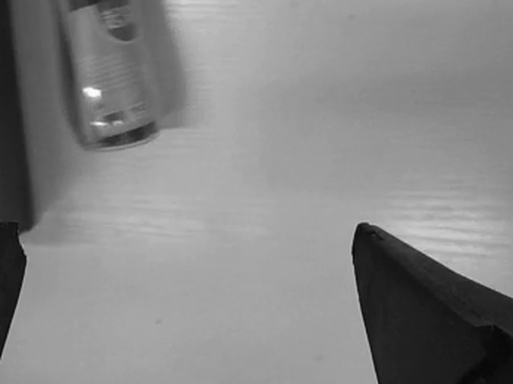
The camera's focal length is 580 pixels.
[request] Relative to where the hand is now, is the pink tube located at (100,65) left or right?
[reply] Left.
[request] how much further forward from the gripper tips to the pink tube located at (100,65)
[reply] 125 mm.
